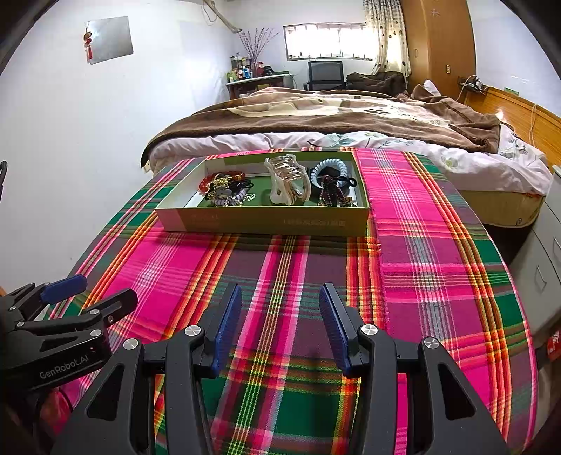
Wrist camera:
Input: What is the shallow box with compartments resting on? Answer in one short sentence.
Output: The box is on a table covered with a plaid cloth.
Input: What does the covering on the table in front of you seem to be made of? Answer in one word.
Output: Fabric
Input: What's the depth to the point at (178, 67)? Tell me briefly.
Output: Looks like 53.0 in.
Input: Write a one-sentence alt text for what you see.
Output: A divided box of small accessories sits on a plaid-covered table, with a bed and a window behind it and black gripper fingers in front.
